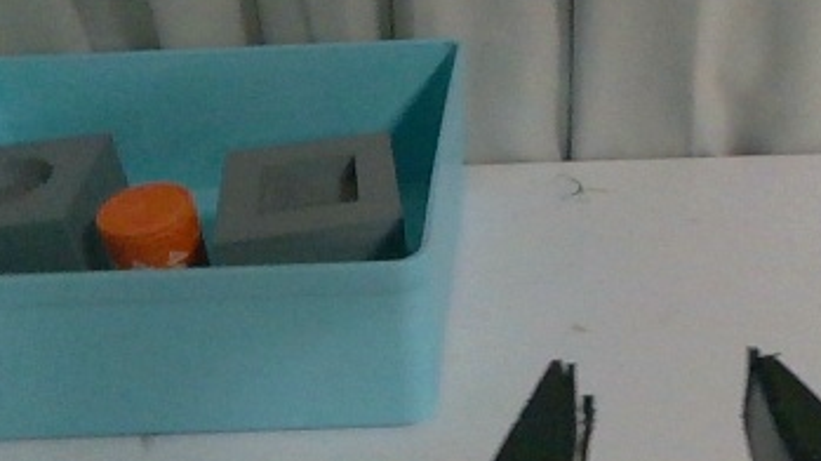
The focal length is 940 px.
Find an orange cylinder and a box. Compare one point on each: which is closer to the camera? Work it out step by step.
Orange cylinder: at (151, 226), depth ≈ 45.9 cm
Box: at (288, 344), depth ≈ 41.3 cm
Comparison: 41.3 < 45.9
Closer: box
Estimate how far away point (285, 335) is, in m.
0.410
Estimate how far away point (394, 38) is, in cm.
61.2
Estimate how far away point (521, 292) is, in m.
0.538
